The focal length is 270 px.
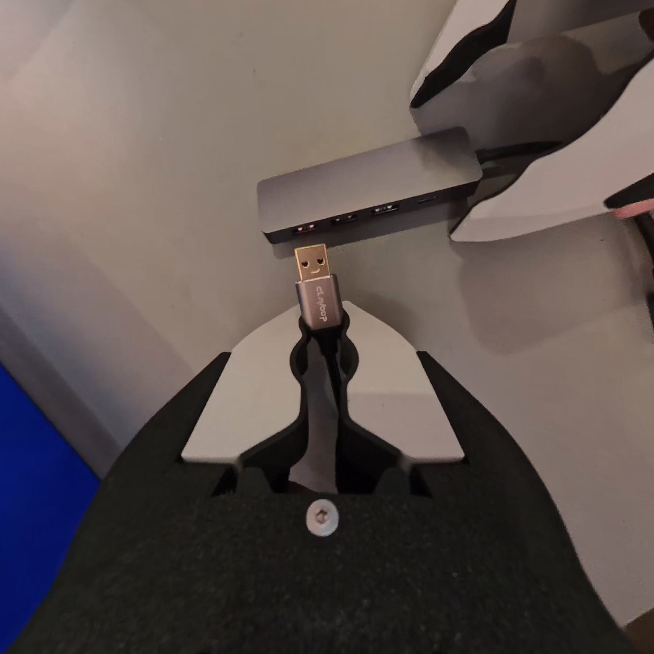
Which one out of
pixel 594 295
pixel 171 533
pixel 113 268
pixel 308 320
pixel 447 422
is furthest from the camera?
pixel 113 268

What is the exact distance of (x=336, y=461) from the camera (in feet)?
0.49

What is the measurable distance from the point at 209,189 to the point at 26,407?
6.73 inches

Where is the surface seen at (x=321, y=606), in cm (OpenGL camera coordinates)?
(-0.1, -4.0, -4.0)

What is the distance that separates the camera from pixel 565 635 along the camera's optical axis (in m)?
0.04

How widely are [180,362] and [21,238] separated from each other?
126 millimetres

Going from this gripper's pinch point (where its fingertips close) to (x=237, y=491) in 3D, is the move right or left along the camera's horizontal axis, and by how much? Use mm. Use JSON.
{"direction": "left", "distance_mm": 17}

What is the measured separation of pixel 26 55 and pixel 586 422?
0.37 m

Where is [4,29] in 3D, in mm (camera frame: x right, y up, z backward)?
(-191, 176, -162)

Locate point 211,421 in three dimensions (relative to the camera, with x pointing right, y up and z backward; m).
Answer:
(-0.030, -0.024, -0.070)

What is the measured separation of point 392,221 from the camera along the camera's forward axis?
14.1cm

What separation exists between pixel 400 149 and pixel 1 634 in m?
0.25

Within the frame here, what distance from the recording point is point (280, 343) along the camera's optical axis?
9.8 centimetres

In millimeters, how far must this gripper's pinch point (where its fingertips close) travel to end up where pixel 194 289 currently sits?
76

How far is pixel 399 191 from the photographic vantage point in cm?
12.3

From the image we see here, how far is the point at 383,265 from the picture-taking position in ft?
0.47

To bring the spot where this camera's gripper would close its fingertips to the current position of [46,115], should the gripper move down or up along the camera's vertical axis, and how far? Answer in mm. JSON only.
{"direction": "up", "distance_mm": 115}

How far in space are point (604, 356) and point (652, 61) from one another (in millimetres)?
114

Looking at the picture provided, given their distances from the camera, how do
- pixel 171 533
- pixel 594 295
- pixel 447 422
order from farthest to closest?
pixel 594 295
pixel 447 422
pixel 171 533

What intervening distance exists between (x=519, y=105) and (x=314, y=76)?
10.2 cm

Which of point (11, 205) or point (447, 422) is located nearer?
point (447, 422)

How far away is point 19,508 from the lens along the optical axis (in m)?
0.13

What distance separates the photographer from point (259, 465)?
65 millimetres

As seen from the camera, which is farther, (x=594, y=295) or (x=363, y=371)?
(x=594, y=295)

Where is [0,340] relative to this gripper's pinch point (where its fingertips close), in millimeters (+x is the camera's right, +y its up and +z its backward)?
(-205, -18, -30)

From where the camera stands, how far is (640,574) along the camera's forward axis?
133mm

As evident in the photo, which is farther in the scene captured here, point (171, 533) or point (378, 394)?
point (378, 394)
